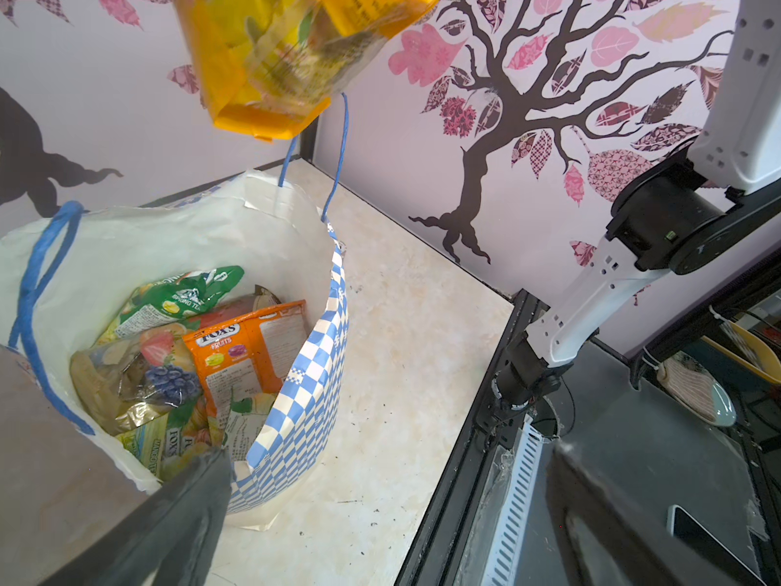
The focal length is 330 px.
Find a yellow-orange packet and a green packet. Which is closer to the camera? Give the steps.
Yellow-orange packet: at (265, 61), depth ≈ 15.7 cm
Green packet: at (184, 294), depth ≈ 38.1 cm
Compare the depths: 15.7 < 38.1
Answer: yellow-orange packet
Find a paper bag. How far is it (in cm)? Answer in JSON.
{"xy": [310, 406], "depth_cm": 24.7}
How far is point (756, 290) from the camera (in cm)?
59.6
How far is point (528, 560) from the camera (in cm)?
44.3
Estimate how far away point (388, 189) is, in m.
0.934
